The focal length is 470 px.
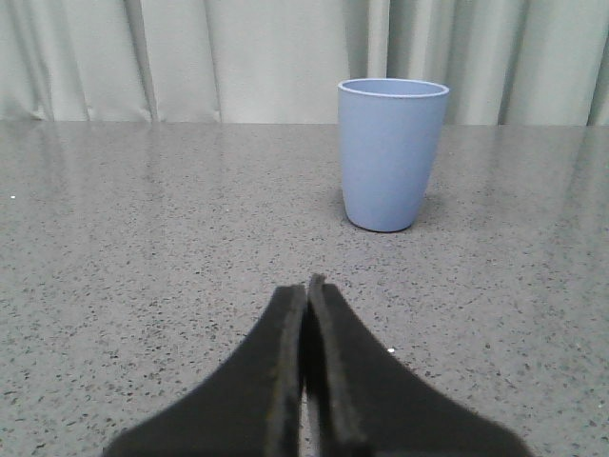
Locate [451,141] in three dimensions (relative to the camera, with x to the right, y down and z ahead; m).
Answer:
(0.187, -0.084, 0.598)

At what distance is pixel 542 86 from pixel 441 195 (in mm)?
388

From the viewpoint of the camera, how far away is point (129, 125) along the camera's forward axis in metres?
0.635

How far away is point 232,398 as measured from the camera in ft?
0.224

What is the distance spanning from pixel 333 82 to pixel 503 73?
0.249 m

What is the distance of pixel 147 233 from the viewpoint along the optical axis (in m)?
0.344

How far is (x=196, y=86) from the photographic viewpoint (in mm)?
627

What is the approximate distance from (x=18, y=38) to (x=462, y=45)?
1.943 feet

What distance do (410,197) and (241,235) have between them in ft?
0.420

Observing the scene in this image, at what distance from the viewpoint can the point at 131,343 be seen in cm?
23.5

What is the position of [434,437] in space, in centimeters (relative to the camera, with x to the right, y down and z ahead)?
(1.6, 2.9, 5.9)

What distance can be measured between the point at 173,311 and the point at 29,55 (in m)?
0.514

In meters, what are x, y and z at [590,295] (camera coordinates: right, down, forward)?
(0.171, 0.053, 0.283)

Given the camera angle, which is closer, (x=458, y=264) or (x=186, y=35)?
(x=458, y=264)

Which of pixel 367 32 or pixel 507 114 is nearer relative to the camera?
pixel 367 32

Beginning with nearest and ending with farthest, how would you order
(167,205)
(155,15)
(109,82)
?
(167,205) → (155,15) → (109,82)

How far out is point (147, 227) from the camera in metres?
0.354

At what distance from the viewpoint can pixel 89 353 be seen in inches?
8.93

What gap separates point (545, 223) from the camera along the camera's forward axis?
37.8 cm

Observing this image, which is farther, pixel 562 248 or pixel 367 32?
pixel 367 32

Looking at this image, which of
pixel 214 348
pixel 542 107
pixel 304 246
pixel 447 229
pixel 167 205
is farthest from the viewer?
pixel 542 107

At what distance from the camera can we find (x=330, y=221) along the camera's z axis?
0.374 meters

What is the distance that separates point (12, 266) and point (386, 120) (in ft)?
0.848
